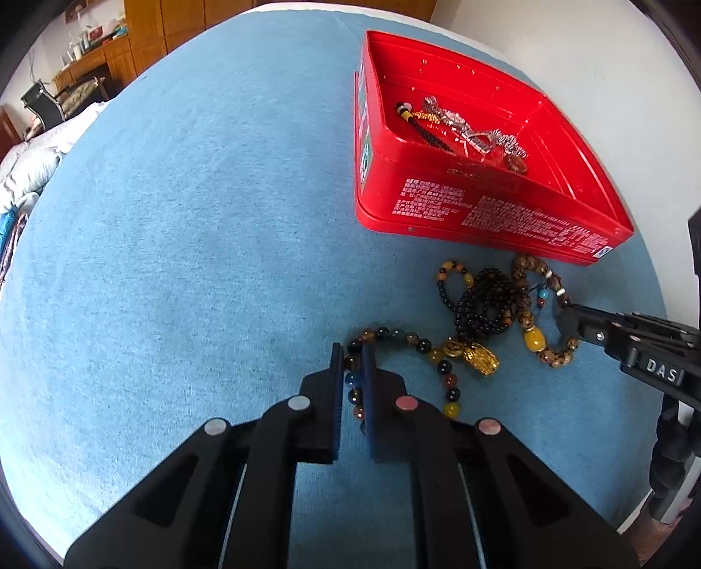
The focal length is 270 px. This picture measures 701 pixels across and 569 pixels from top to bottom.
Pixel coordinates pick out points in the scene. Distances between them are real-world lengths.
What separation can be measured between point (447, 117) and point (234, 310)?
259 mm

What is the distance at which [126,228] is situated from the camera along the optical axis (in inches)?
5.24

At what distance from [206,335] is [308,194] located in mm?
104

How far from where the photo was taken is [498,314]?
0.492 ft

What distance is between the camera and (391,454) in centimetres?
6.6

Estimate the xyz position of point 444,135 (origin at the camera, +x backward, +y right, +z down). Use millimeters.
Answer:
(-218, 90, -147)

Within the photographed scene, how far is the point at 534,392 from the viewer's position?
13.5cm

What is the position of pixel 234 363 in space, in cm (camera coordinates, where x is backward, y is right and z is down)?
(-11.7, -5.6, 3.6)

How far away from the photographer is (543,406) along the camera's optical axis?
132 millimetres

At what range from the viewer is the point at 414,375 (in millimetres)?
130

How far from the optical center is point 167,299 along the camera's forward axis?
0.122 m

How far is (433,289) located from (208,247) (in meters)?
0.132

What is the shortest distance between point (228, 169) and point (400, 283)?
5.52 inches

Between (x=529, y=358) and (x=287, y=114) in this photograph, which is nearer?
(x=529, y=358)

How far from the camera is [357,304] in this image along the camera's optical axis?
140mm

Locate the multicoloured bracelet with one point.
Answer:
[394,342]

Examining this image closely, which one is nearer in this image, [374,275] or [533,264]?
[374,275]

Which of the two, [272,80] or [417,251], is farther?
[272,80]
